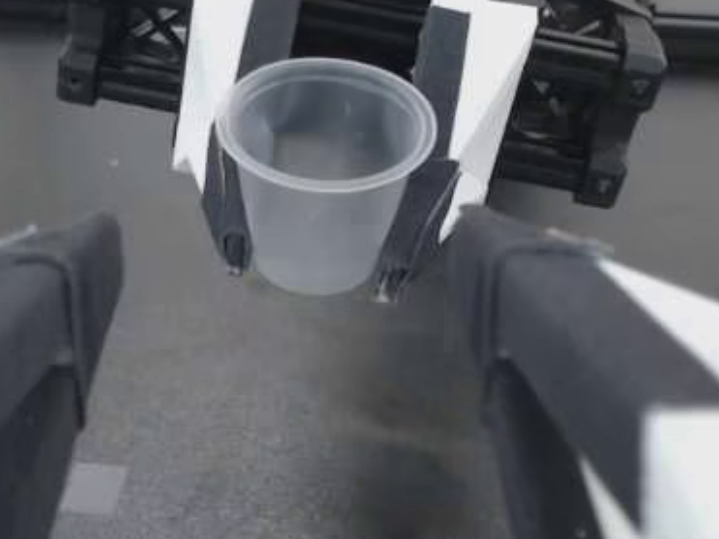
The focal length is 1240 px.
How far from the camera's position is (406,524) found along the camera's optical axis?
41.1cm

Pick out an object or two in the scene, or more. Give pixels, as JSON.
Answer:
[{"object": "cup", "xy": [328, 169]}]

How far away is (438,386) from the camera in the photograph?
1.519 feet

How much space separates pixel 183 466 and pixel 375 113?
222 mm

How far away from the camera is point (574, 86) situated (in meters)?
0.305

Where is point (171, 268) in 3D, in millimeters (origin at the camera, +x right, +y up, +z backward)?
(-79, 0, -513)

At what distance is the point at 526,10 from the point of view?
281 millimetres

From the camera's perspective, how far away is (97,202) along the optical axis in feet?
1.804

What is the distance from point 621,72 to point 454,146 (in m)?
0.059

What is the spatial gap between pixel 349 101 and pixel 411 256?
1.45 inches

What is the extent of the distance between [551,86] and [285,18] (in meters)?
0.074

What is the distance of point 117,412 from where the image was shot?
1.461 feet

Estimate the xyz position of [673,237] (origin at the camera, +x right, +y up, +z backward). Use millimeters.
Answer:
(134, 14, -544)

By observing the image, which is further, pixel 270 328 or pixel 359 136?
pixel 270 328

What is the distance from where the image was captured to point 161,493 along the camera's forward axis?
41.6cm

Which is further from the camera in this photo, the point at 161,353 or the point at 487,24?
the point at 161,353

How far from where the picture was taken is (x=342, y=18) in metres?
0.303

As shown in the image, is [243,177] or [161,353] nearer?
[243,177]
